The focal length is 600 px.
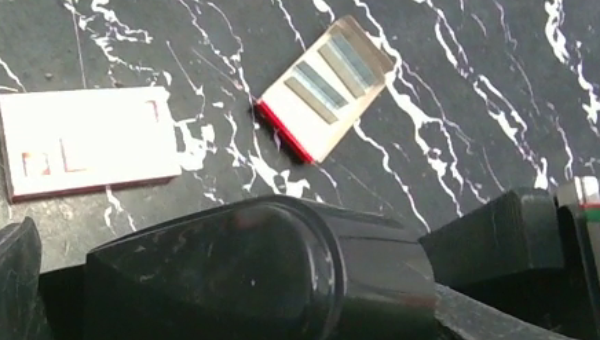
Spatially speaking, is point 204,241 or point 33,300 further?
point 33,300

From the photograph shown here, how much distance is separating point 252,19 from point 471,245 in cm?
16.3

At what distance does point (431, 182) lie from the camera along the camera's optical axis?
1.094 ft

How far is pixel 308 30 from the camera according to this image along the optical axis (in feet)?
1.029

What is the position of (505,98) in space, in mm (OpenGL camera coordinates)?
(121, 43, -386)

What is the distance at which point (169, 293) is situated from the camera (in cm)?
9.9

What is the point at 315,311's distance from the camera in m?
0.085

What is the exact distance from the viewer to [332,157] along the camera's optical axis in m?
0.301

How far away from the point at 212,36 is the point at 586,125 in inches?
10.56

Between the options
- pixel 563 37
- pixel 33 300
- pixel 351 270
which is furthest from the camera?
pixel 563 37

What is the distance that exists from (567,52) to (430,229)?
189 mm

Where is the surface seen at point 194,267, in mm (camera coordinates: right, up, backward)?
(-17, -16, -97)

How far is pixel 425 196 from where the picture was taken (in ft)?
1.078

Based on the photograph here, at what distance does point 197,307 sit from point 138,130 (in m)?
0.152

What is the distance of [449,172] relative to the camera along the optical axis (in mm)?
343

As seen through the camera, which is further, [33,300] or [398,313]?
[33,300]

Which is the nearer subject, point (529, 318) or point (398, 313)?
point (398, 313)

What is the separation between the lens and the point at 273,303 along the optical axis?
0.087 m

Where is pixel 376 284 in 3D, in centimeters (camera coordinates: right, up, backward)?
(1.1, -1.6, -8.9)

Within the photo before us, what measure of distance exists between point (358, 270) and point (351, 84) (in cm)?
23.0

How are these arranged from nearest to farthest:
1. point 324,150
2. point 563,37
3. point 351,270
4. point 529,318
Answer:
point 351,270
point 529,318
point 324,150
point 563,37

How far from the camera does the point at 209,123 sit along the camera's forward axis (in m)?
0.267

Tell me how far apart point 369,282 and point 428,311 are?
0.012 m
